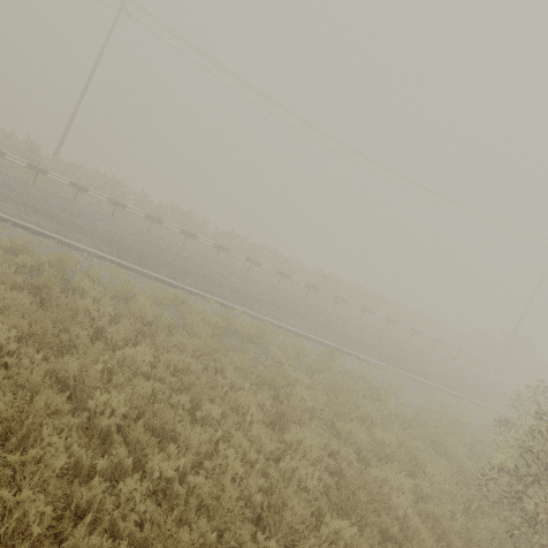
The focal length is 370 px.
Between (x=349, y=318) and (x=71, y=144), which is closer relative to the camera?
(x=349, y=318)

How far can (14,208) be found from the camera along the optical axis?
445 inches

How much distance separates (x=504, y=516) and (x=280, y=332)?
715 centimetres

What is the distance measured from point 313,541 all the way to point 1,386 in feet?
15.2

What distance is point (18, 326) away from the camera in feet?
18.1

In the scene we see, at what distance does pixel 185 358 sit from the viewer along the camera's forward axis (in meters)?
7.58

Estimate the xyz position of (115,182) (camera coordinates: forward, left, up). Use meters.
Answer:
(21.24, 9.70, 5.60)

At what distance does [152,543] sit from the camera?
4.11m

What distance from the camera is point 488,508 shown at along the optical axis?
8658mm

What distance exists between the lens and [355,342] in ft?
55.1

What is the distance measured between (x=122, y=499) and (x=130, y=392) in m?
1.64

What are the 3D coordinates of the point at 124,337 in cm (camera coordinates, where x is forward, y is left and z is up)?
(745, 308, -130)

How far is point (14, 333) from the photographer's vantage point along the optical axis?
5.20 meters

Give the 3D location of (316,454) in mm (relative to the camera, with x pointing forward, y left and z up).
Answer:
(6654, -668, -3010)

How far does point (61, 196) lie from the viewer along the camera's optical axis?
1672 centimetres

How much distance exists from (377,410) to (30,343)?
8795 millimetres

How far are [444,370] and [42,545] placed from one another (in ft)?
66.8

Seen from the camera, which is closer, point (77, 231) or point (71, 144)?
point (77, 231)

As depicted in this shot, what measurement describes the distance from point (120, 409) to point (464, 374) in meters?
21.2

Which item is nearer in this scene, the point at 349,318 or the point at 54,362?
the point at 54,362

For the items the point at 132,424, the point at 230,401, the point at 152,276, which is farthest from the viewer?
the point at 152,276

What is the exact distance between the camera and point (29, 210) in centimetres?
1189

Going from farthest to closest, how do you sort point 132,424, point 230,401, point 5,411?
point 230,401
point 132,424
point 5,411
